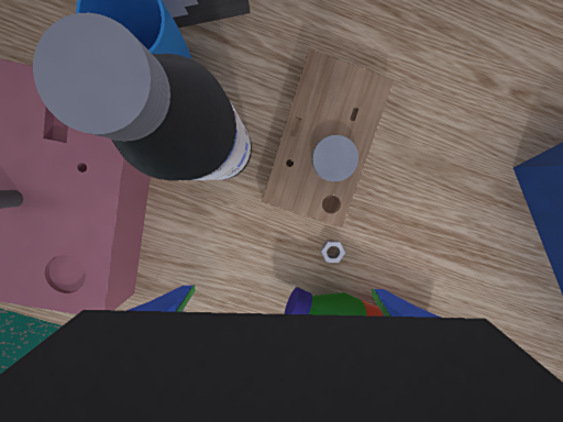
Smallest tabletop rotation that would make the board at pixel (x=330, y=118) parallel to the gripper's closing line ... 73 degrees
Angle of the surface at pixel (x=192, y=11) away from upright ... 0 degrees
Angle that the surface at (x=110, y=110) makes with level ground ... 0 degrees
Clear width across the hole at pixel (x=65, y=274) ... 3.0cm
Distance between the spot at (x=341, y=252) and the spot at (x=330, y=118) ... 11.9cm
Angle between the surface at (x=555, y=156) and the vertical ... 0 degrees
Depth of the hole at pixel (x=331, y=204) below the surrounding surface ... 1.0cm
